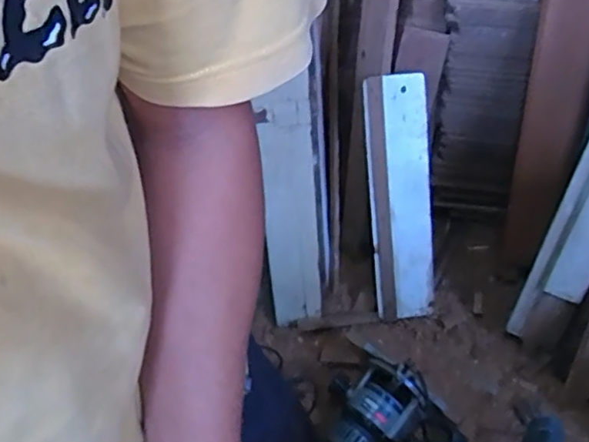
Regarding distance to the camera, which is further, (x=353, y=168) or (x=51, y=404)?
(x=353, y=168)

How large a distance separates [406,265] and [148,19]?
117.3cm

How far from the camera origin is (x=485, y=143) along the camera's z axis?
1.39 meters

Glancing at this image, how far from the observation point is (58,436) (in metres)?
0.27

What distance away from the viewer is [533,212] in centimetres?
135.6

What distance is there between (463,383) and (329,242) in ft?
1.63

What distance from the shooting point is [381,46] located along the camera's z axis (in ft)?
4.15

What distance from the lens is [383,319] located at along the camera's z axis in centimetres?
137.4

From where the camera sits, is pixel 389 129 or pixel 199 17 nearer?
pixel 199 17

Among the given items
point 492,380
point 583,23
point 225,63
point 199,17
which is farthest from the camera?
point 492,380

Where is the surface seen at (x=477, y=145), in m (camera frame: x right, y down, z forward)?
(0.470, -0.193, 1.407)

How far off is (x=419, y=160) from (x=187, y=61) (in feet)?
3.54

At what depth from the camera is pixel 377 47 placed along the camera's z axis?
1270mm

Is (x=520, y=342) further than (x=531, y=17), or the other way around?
(x=520, y=342)

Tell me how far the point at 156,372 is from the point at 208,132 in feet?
0.51

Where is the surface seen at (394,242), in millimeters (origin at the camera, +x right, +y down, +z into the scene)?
(243, 53, 1343)

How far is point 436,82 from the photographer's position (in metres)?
1.33

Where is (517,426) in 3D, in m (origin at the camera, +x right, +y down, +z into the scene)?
(0.468, 0.432, 1.128)

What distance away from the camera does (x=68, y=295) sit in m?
0.26

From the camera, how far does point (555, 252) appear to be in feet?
3.72

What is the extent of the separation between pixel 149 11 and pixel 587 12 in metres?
1.06

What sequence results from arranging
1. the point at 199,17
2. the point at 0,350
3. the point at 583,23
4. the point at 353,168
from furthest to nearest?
the point at 353,168 > the point at 583,23 > the point at 199,17 > the point at 0,350

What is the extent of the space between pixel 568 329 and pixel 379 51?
74.7 centimetres
